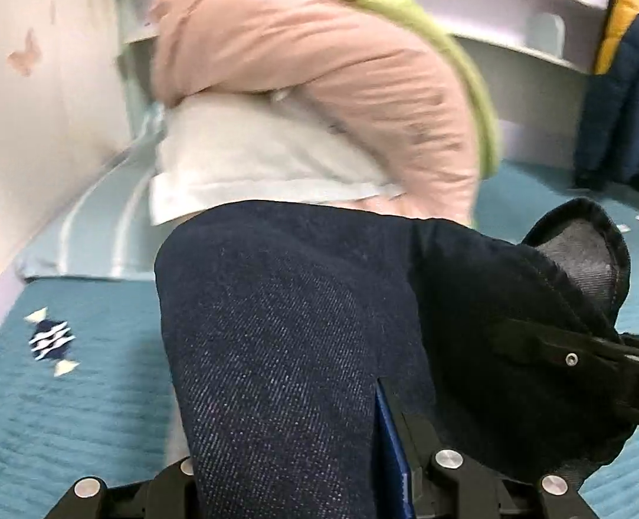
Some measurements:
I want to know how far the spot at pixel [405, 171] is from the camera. 49.6 centimetres
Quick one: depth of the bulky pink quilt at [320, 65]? 43.7 centimetres
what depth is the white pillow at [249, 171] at 47.7 centimetres
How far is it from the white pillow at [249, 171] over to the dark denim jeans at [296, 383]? 41.9 centimetres
